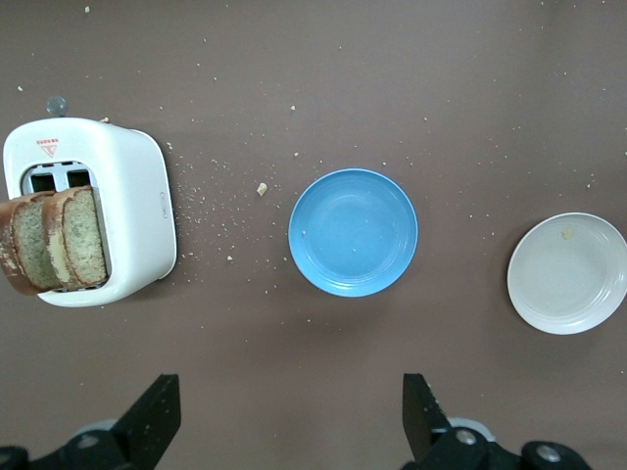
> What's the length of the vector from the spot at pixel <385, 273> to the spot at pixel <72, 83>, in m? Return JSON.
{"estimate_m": 0.558}
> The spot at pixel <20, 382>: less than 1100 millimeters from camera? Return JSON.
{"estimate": true}
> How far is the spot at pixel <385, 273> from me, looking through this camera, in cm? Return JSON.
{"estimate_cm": 59.8}
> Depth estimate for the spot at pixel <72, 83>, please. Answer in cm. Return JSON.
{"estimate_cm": 56.7}
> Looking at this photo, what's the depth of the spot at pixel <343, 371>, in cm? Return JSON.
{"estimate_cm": 63.7}
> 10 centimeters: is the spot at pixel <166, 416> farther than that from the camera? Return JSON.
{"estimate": true}
